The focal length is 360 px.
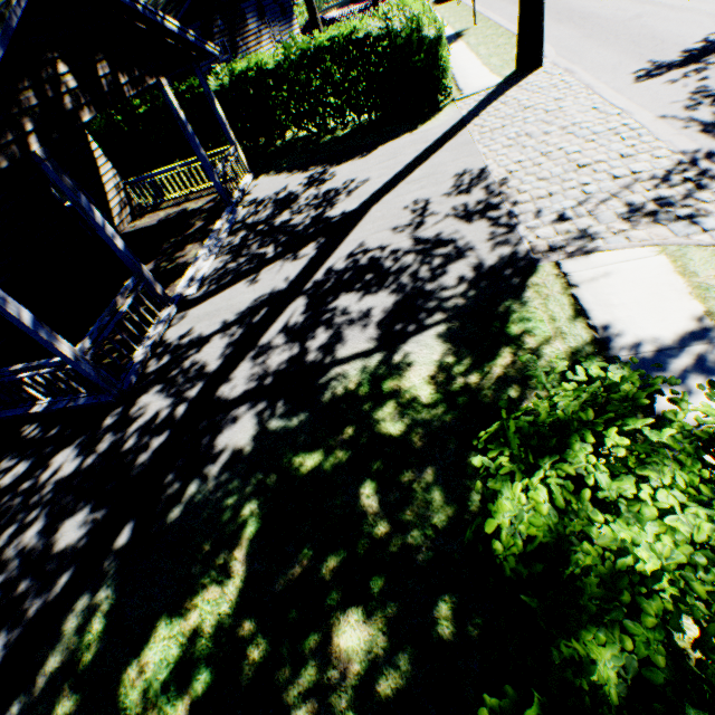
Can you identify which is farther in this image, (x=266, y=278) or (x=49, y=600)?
(x=266, y=278)

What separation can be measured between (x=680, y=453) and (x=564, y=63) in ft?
50.3

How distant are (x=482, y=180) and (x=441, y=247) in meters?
2.67

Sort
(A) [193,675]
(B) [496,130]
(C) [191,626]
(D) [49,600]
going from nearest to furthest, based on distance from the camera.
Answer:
(A) [193,675], (C) [191,626], (D) [49,600], (B) [496,130]

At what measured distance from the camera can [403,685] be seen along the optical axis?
3064 mm

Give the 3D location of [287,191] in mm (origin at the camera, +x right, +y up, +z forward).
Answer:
(-2251, 5348, 11523)

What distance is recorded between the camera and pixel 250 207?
11.5 m

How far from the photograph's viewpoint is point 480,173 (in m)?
8.62

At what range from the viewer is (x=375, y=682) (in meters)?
3.13

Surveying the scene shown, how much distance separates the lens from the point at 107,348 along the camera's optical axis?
316 inches

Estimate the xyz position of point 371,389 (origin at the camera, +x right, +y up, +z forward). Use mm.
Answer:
(206, -469, 5270)

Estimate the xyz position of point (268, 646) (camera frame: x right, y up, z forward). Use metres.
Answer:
(-0.88, -2.85, 3.53)

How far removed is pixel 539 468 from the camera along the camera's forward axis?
1819 millimetres

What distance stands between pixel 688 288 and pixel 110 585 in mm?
8323

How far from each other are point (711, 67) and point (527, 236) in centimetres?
775

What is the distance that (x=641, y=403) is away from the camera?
1.74 m

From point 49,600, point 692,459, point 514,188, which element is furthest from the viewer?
point 514,188

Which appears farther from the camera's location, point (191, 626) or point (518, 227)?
point (518, 227)

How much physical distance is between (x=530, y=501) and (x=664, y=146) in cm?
900

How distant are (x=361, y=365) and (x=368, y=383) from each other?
39cm

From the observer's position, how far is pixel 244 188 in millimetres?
12398

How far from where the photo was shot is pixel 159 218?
518 inches

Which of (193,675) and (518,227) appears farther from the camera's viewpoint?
(518,227)
